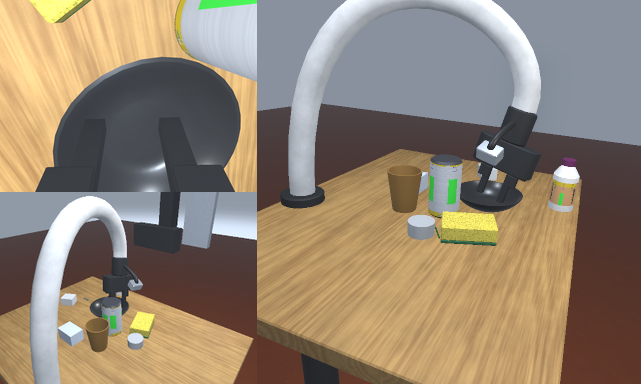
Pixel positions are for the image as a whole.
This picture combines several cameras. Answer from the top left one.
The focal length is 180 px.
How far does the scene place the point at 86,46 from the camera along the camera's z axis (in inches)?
5.27

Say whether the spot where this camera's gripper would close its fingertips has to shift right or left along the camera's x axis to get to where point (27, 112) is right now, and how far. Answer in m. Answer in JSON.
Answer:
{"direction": "left", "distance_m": 0.086}

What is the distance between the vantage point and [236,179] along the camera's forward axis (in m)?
0.234

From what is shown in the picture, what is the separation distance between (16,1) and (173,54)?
11.9cm

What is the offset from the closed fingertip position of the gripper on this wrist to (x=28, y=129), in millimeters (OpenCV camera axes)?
(-88, 10, 28)

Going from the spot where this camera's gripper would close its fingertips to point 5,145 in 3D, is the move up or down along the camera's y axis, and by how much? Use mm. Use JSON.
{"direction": "down", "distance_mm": 24}

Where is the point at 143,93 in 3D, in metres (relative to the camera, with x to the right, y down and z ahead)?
(0.013, -0.002, 0.154)

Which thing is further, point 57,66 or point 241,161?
point 241,161

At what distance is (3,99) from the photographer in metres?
0.137

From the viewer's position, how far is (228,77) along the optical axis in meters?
0.169

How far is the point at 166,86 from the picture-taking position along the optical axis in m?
0.151

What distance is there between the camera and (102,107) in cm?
14.7

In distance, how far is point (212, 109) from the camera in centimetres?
15.7

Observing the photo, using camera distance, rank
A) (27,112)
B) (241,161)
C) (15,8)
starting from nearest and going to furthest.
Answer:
(15,8), (27,112), (241,161)

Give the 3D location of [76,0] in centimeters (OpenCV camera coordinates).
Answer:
(-2.7, -5.0, 9.3)

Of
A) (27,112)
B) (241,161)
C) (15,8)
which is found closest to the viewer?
(15,8)

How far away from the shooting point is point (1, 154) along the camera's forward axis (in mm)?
155

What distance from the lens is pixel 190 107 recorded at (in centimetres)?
16.5

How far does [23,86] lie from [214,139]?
17.3cm

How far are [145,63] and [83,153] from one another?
0.065 meters

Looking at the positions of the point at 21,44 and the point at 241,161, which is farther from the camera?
the point at 241,161

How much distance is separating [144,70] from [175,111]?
0.062 meters

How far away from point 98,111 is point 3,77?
74 millimetres

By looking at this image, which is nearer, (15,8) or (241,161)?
(15,8)

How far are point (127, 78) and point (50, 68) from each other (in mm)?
60

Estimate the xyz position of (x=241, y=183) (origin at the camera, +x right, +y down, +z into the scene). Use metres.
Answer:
(0.153, 0.119, 0.239)

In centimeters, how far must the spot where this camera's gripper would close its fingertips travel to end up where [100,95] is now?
3.2
